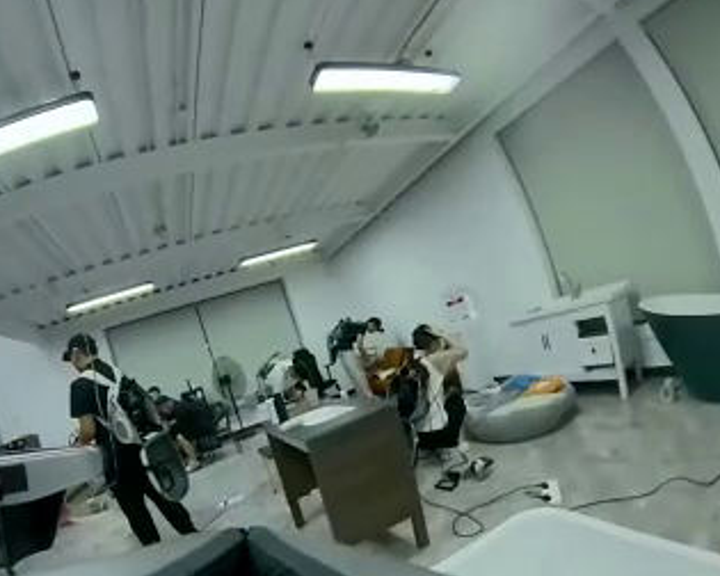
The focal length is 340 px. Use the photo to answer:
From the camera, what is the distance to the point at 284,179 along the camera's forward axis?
3.666m

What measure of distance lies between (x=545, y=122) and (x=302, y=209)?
2.897 metres

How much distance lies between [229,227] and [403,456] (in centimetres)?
360.0

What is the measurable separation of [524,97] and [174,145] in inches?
123.50

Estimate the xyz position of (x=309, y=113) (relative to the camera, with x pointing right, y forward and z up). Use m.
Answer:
(-0.348, 2.804, 1.437)

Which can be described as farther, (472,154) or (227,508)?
(472,154)

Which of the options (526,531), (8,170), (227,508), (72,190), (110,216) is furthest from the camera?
(110,216)

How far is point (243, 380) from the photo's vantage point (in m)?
4.451

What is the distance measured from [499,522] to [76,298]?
4901mm

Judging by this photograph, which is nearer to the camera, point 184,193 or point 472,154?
point 184,193

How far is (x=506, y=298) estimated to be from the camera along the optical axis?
12.841 feet

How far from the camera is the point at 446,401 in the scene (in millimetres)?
2589

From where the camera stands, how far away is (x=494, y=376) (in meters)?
4.138

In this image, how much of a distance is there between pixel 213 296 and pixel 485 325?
3515mm

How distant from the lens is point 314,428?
4.764ft

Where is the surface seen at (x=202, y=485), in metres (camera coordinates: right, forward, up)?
(-1.574, 2.967, -2.054)

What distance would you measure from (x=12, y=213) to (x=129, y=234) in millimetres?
1484

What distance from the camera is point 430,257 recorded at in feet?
15.405

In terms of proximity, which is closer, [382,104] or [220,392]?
[382,104]

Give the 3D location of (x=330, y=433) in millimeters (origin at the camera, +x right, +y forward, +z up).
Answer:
(-104, 1365, -596)

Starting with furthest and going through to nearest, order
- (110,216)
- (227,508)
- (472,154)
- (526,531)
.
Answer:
(472,154) → (110,216) → (227,508) → (526,531)

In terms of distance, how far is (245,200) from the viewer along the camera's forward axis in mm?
3722

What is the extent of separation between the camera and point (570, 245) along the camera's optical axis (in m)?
3.315
